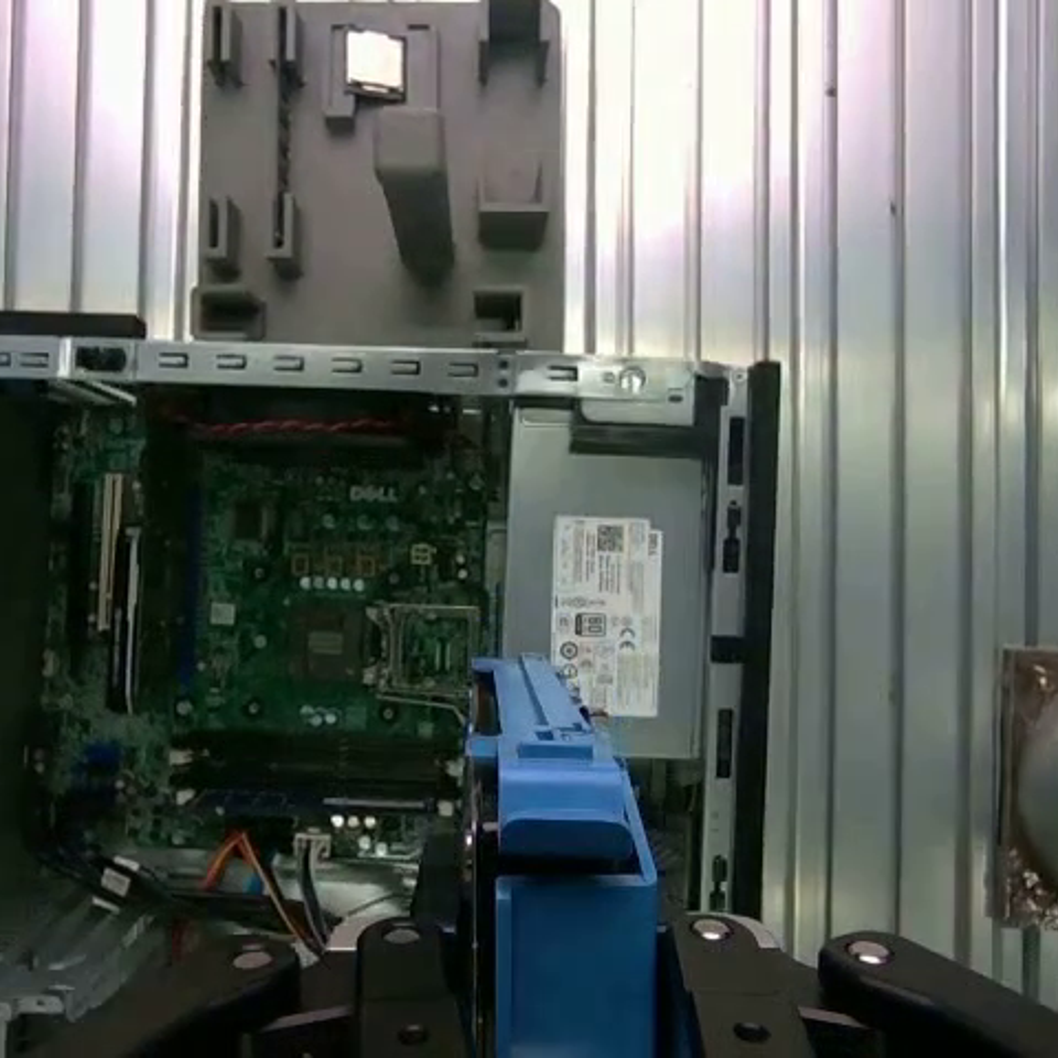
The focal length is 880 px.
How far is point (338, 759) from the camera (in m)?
0.478
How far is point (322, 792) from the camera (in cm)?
47.3
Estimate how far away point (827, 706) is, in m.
0.506
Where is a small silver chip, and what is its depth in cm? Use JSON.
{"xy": [373, 54], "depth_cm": 49.3}
